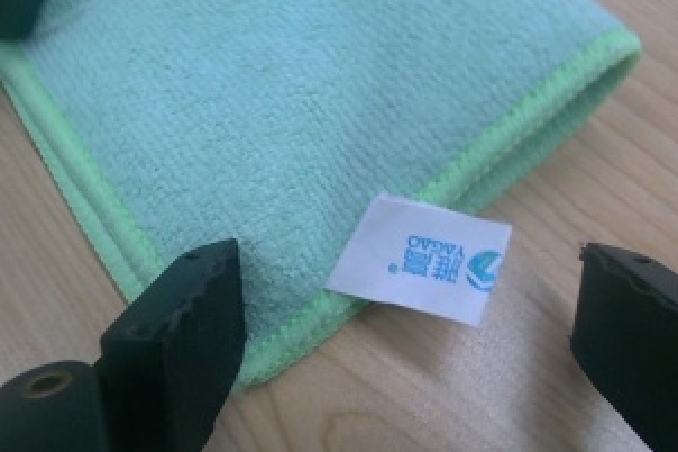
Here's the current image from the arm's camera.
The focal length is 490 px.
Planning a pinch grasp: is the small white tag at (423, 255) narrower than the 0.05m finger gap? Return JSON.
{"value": true}

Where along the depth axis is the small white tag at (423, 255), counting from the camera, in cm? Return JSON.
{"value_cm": 10}

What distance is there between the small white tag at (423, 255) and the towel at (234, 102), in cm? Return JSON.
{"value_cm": 6}

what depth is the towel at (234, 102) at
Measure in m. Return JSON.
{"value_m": 0.12}

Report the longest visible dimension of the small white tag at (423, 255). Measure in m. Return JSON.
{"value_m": 0.03}

